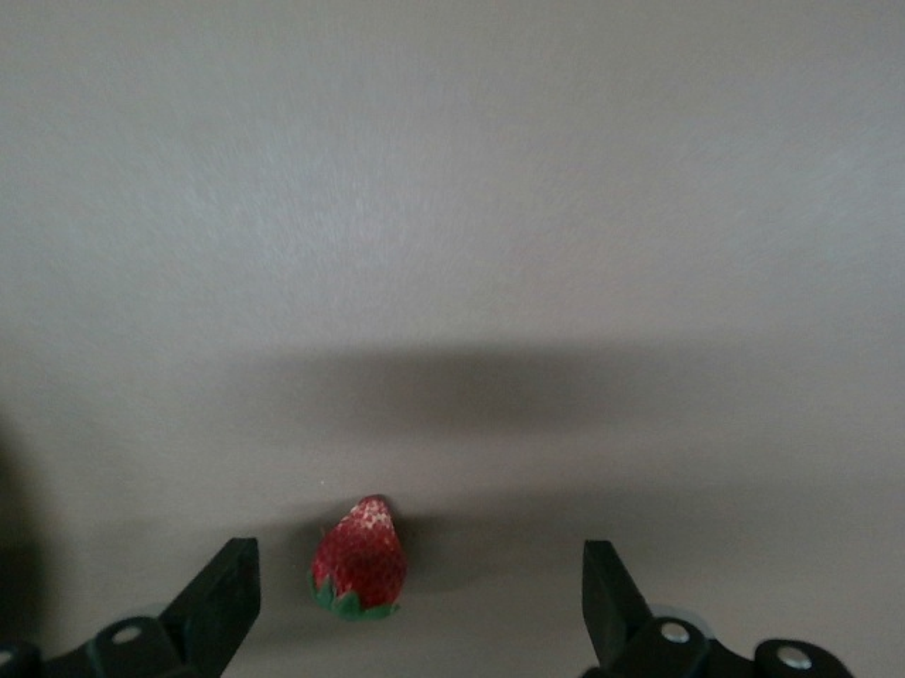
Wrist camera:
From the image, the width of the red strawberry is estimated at 0.030 m.
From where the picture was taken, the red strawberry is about 0.169 m away.
